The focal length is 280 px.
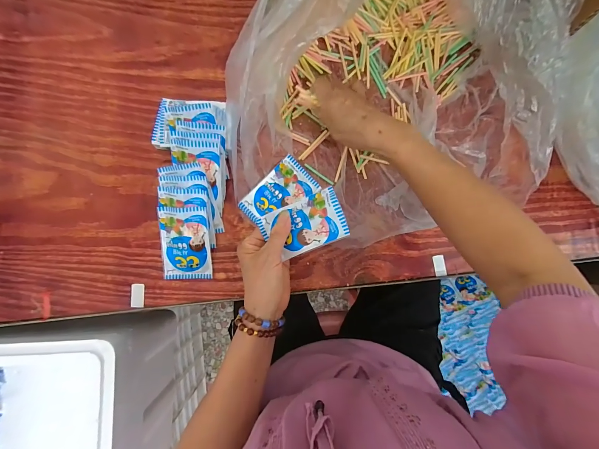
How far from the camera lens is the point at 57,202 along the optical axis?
1.316 feet

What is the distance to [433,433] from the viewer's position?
20.7cm

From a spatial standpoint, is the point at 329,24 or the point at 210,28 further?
the point at 210,28

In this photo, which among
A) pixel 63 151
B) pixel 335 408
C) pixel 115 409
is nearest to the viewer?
pixel 335 408

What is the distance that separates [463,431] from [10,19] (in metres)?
0.75

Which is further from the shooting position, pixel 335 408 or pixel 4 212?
pixel 4 212

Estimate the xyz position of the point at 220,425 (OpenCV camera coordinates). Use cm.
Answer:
(-8.6, 22.0, 30.7)

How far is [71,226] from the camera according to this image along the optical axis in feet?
1.30

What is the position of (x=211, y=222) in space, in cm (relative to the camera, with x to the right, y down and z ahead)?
(-12.3, -0.3, 39.4)

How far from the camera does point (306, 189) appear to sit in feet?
1.36

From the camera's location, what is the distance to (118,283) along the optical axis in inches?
15.57

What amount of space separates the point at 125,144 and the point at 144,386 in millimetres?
375

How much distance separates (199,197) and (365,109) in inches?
9.54

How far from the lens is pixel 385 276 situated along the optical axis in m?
0.42

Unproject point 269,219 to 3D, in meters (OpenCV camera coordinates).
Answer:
(-0.038, -0.006, 0.351)

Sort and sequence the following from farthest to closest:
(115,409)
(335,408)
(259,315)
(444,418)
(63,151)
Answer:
(63,151)
(115,409)
(259,315)
(335,408)
(444,418)

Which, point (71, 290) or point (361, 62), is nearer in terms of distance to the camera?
point (71, 290)

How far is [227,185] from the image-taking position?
0.41 meters

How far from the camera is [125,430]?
38.5 cm

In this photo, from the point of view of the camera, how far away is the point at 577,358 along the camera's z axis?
0.675 ft

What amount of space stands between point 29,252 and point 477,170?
0.65 metres

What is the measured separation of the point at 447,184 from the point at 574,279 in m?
0.14

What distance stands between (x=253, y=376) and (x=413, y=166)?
302 millimetres
